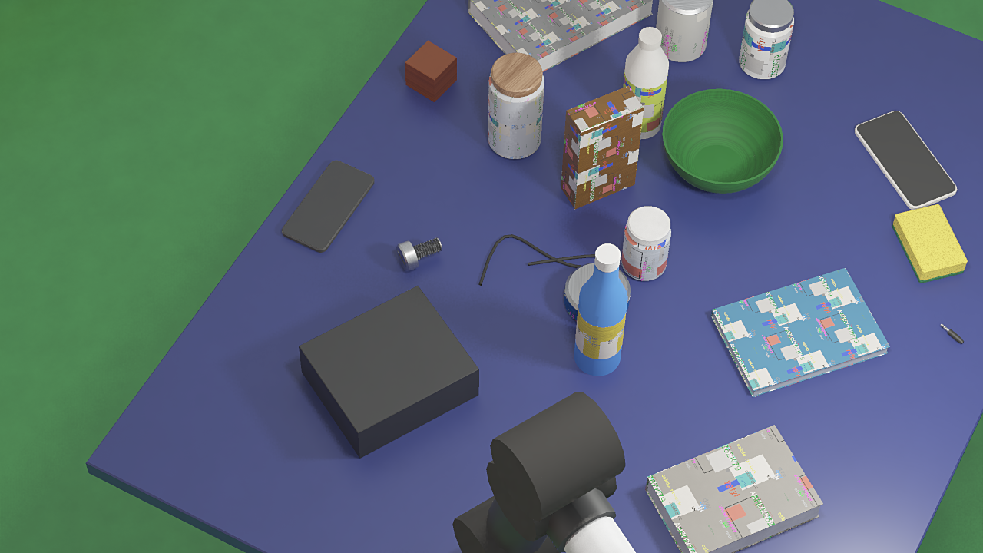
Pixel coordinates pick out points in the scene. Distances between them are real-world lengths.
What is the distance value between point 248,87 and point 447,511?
59.59 inches

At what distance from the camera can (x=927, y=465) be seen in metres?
2.642

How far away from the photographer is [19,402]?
3.530 metres

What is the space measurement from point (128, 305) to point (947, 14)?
5.376 ft

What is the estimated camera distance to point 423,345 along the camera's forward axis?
2655mm

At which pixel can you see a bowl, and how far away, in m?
[722, 140], 2.917 m

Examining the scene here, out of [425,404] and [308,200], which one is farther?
[308,200]

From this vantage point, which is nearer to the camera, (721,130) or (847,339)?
(847,339)

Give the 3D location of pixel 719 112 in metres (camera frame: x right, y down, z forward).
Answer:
(0.313, -0.225, 2.911)

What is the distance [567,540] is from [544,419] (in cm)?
14.4

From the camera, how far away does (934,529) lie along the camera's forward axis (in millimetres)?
3420

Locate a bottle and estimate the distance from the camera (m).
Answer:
(601, 316), 2.593 m

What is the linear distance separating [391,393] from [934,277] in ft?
2.438

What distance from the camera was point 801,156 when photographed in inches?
114.62

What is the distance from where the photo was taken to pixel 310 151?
3.832m

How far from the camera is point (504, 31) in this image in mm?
2986

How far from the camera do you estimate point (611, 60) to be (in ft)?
9.851

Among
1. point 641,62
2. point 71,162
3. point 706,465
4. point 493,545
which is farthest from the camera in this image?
point 71,162

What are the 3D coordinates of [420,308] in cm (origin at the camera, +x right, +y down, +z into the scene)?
(-9.0, 4.0, 268.5)
